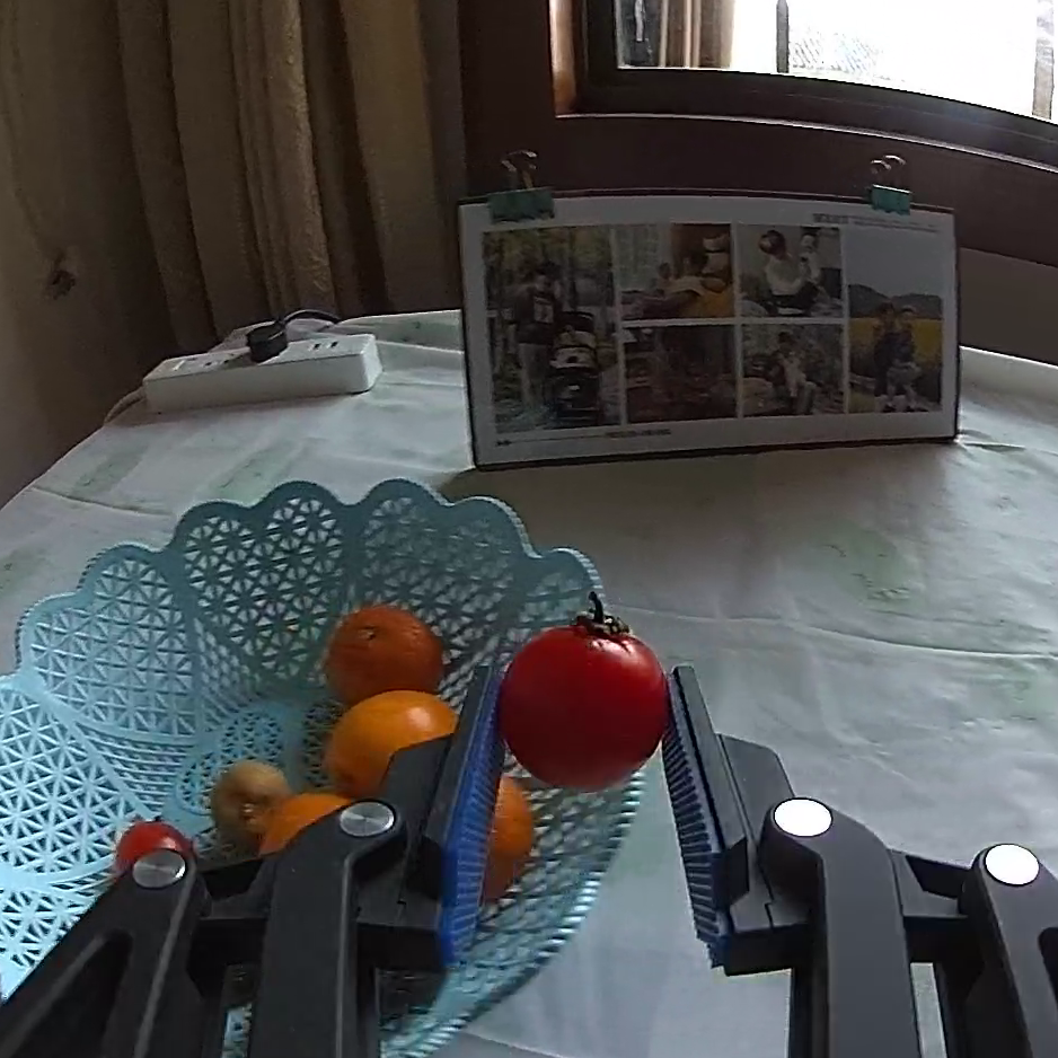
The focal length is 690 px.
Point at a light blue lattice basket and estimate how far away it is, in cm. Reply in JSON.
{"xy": [135, 635], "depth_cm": 21.9}
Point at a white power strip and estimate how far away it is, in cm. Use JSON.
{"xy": [265, 370], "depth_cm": 44.7}
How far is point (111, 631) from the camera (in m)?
0.212
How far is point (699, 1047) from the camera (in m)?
0.134
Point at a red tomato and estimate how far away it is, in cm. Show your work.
Location: (583, 708)
Edges: (522, 766), (645, 643)
Apparent size = sqrt((645 - 522)^2 + (766 - 643)^2) = 174 px
Actual size ≈ 2.8 cm
Depth = focal length * actual size / apparent size = 690 * 2.8 / 174 = 11.1 cm
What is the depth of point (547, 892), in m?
0.135
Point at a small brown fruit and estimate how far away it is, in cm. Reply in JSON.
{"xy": [248, 787], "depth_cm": 17.1}
